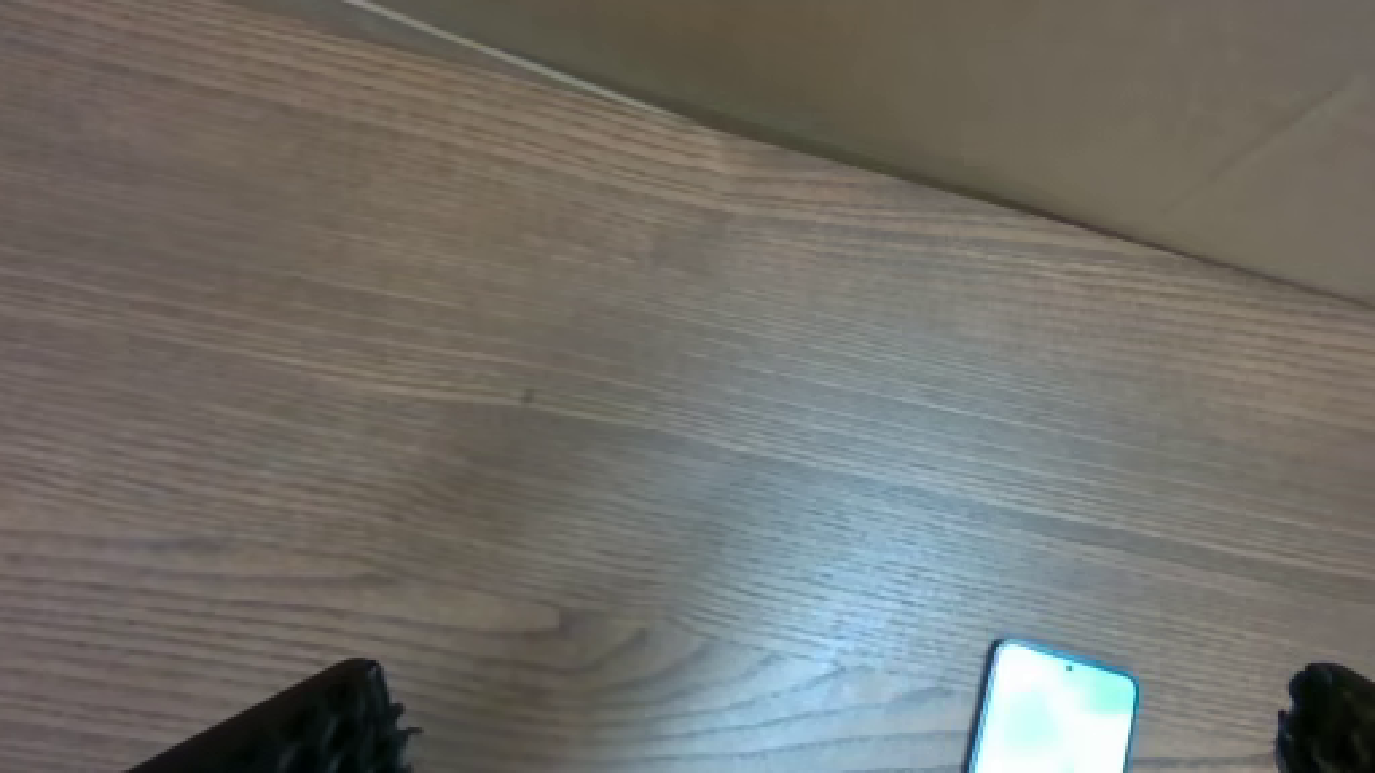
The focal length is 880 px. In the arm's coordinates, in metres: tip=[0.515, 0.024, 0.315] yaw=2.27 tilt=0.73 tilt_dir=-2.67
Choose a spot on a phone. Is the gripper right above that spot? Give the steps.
Phone: pixel (1051, 742)
Going straight down, the gripper lands at: (672, 644)
Error right in the picture ≈ 0.178 m
Error up in the picture ≈ -0.044 m
Picture right, in the arm's axes = (cos(yaw), sin(yaw)) = (cos(2.27), sin(2.27)) = (-0.644, 0.765)
Picture up, in the arm's axes = (-sin(yaw), cos(yaw)) = (-0.765, -0.644)
Move = error right · picture right + error up · picture up = 0.178 · (-0.644, 0.765) + (-0.044) · (-0.765, -0.644) = (-0.081, 0.165) m
Goal = tip + move = (0.515, 0.024) + (-0.081, 0.165) = (0.434, 0.189) m
Distance to move = √((-0.081)² + 0.165²) = 0.184 m
Lined up (within 0.02 m)? 0.184 ≥ 0.02, so no
